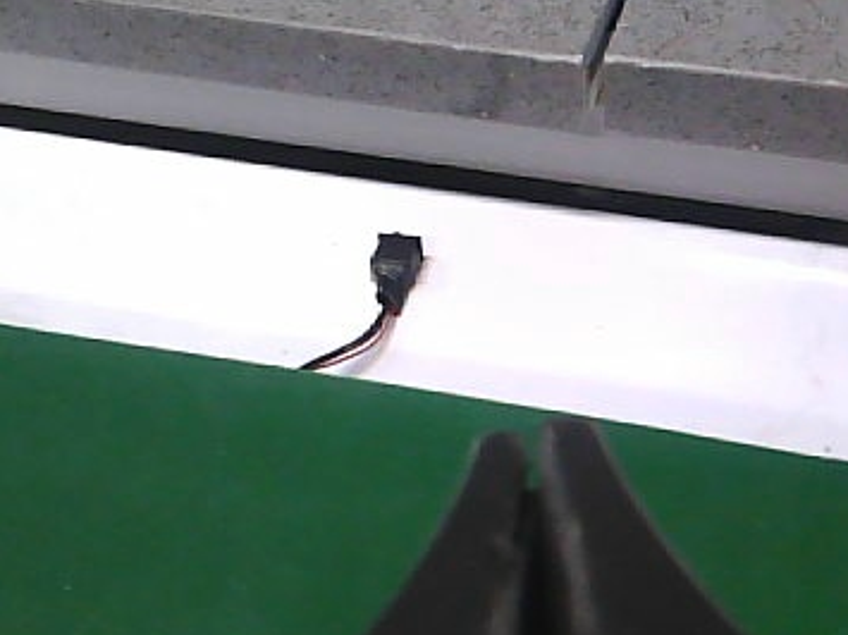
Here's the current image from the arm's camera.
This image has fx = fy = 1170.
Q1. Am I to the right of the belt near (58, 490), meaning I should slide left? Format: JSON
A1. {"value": true}

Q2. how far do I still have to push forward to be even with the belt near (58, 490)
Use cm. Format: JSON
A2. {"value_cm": 22.1}

